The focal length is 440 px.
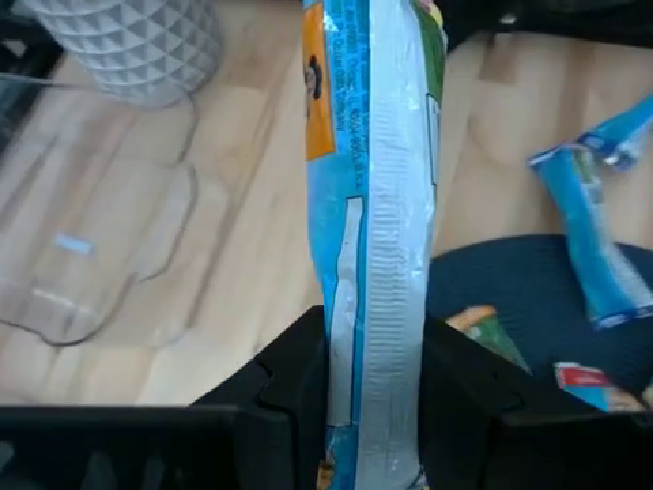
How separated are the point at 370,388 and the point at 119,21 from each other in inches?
13.52

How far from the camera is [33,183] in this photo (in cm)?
39.8

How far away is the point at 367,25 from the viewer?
86 millimetres

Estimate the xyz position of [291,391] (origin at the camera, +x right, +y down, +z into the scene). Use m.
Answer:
(-0.005, 0.021, 0.064)

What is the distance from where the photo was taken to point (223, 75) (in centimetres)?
41.4

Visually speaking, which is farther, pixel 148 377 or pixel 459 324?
pixel 148 377

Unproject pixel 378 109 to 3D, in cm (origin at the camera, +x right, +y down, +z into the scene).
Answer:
(1.0, -2.6, 8.5)

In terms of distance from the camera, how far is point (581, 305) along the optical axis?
29.9cm

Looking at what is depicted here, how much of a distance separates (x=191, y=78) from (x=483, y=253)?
0.956ft

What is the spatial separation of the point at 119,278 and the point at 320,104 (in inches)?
12.45

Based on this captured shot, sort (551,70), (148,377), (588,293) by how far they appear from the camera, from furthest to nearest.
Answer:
(551,70) > (148,377) > (588,293)

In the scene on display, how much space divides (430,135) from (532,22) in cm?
36.6

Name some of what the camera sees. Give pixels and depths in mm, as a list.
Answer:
- multicoloured granola bar (374, 204): 85 mm

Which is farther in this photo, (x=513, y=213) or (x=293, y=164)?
(x=293, y=164)

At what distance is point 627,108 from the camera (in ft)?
1.138

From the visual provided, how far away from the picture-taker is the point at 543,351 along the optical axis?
292 millimetres

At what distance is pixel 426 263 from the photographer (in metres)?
0.087

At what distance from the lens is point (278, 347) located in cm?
8.0
